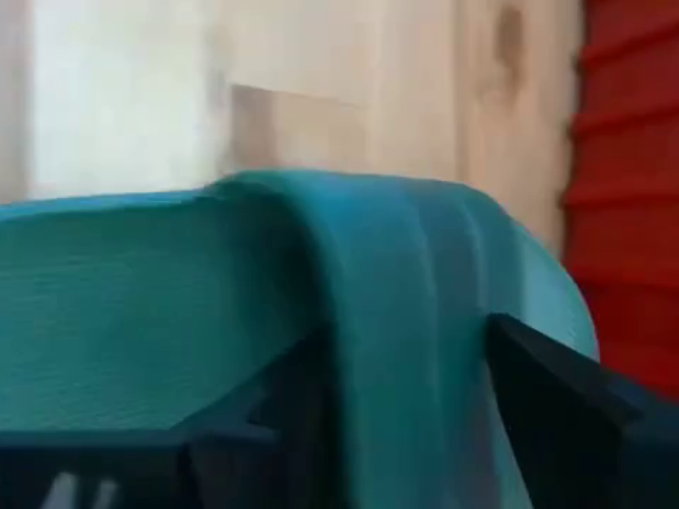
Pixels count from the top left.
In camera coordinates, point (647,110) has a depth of 16.3 cm.
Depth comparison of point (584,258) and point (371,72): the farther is point (584,258).
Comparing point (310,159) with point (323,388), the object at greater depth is point (310,159).
